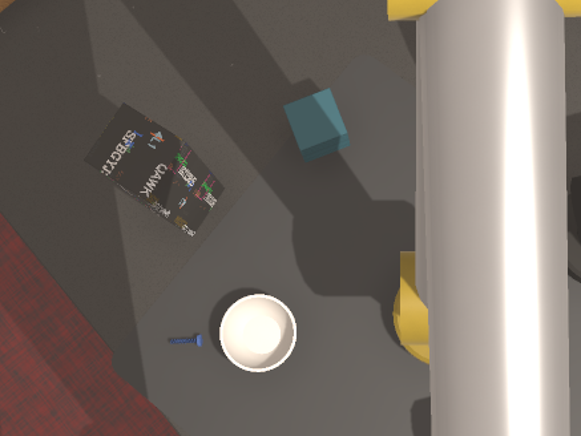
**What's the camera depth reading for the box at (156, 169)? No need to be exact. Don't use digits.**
nine hundred eleven millimetres

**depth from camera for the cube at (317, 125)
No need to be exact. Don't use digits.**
one thousand fifty millimetres

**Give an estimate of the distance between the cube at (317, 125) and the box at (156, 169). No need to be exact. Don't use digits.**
two hundred ten millimetres

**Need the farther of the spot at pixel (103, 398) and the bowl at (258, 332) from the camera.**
the spot at pixel (103, 398)

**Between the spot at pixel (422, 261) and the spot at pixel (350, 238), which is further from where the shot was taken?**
the spot at pixel (350, 238)

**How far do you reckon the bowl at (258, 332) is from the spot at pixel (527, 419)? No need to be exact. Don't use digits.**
six hundred fifty-five millimetres

